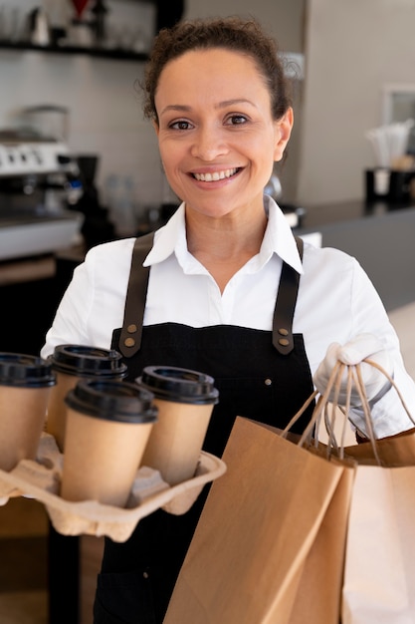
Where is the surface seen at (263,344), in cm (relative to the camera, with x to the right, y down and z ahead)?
(9, 5, 138)

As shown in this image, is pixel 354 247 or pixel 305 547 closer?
pixel 305 547

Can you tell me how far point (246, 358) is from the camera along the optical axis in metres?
1.37

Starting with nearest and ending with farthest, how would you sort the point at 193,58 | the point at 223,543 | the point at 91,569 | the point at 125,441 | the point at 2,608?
the point at 125,441 → the point at 223,543 → the point at 193,58 → the point at 91,569 → the point at 2,608

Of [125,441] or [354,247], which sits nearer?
[125,441]

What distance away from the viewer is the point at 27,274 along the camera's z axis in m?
3.91

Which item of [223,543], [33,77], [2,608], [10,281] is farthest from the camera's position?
[33,77]

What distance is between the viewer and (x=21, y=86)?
17.2 feet

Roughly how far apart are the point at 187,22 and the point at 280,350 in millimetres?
565

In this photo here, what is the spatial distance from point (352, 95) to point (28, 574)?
4.20 metres

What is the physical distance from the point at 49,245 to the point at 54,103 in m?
1.65

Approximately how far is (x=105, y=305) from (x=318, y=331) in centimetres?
35

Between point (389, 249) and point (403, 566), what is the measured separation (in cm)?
254

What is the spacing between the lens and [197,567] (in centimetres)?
117

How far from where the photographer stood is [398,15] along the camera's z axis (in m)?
5.90

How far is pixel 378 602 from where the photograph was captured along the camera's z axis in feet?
3.41

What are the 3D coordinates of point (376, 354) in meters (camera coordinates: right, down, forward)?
(0.22, 0.05, 1.13)

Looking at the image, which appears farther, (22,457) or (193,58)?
(193,58)

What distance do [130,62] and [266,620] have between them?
17.6 feet

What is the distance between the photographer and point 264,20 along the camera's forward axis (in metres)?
6.20

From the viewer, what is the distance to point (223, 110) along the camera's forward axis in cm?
132

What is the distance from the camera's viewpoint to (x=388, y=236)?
11.5ft

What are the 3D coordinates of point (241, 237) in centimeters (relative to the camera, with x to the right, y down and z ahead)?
(6, -12, 146)
